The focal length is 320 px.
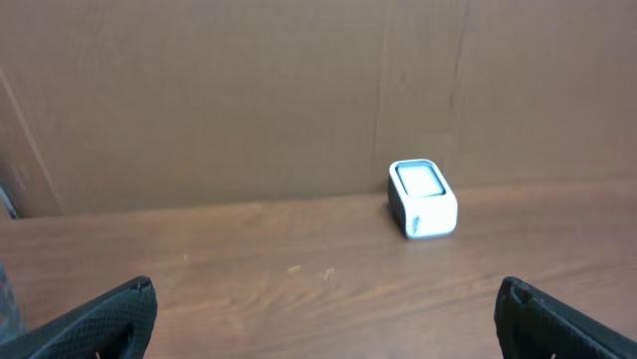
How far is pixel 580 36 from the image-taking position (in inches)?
22.89

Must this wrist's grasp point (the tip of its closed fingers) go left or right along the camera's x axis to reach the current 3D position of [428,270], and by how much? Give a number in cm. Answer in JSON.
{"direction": "right", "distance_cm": 16.1}

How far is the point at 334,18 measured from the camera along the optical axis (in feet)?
1.77

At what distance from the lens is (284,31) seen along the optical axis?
546 mm

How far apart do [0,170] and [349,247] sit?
0.71 metres

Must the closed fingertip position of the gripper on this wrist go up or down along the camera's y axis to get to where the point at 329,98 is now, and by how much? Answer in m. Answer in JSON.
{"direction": "up", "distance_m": 0.187}

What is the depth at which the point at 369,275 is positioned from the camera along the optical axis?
47.1 centimetres

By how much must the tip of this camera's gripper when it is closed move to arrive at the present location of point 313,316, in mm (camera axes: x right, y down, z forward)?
(-8, 138, 314)

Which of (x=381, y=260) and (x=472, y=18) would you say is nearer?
(x=381, y=260)

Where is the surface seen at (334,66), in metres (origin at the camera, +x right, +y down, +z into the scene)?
(0.026, -0.204, 0.576)

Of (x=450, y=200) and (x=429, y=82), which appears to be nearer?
(x=450, y=200)

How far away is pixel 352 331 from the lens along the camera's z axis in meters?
0.39

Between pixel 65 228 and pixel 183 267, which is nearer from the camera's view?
pixel 183 267

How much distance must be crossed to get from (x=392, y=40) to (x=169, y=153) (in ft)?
1.55

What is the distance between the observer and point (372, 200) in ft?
2.17

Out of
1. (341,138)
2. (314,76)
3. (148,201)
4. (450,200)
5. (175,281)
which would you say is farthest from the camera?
(148,201)

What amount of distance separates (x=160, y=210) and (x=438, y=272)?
0.53 m

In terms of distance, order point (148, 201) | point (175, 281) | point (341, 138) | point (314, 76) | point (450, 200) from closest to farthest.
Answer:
point (175, 281) < point (450, 200) < point (314, 76) < point (341, 138) < point (148, 201)

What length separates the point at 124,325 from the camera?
72 millimetres

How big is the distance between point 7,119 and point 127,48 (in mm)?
282

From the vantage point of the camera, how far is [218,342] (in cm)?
37.9

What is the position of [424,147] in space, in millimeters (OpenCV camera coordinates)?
(212, -69, 660)

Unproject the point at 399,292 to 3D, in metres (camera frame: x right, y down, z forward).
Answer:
(0.108, 0.153, 0.442)

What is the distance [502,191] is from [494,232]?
16.8 centimetres

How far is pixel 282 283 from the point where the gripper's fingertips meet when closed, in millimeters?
386

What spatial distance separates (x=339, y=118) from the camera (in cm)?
62.1

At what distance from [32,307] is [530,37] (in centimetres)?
89.1
